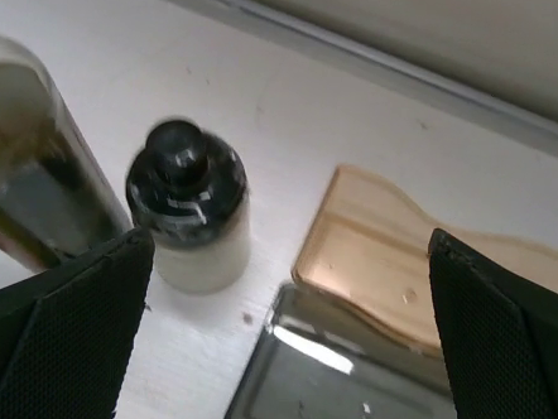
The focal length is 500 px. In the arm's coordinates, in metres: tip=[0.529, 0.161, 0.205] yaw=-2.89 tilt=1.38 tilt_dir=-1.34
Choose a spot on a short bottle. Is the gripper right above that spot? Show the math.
Short bottle: at (187, 181)
Where the gripper would land: (272, 351)
Gap right in the image: about -0.044 m
Gap up in the image: about 0.051 m
Image right, in the arm's axes = (cos(yaw), sin(yaw)) = (cos(-2.89), sin(-2.89)) = (-0.969, -0.249)
Image up, in the arm's axes = (-sin(yaw), cos(yaw)) = (0.249, -0.969)
Move = gap right * image right + gap up * image up = -0.044 * (-0.969, -0.249) + 0.051 * (0.249, -0.969) = (0.055, -0.038) m
Goal = tip + move = (0.529, 0.161) + (0.055, -0.038) = (0.584, 0.123) m
Distance to move = sqrt(0.055^2 + (-0.038)^2) = 0.067 m
Lined up (within 0.02 m)? 0.067 >= 0.02, so no
